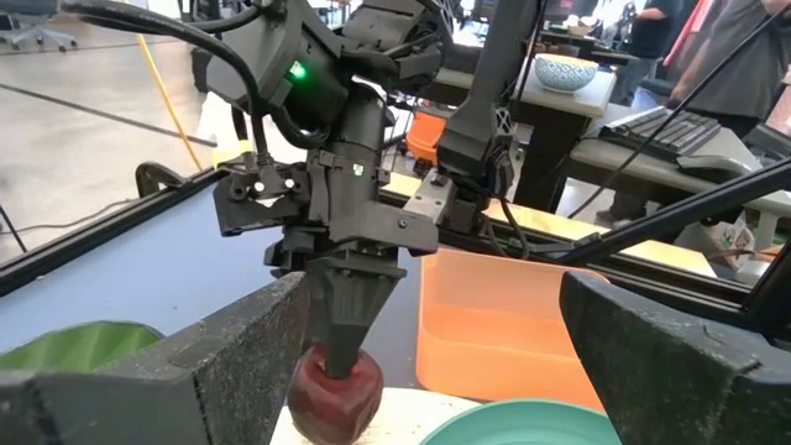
Operator: How far does the fruit at (335, 394) sit from the gripper fingertips?
Robot: 17.3 centimeters
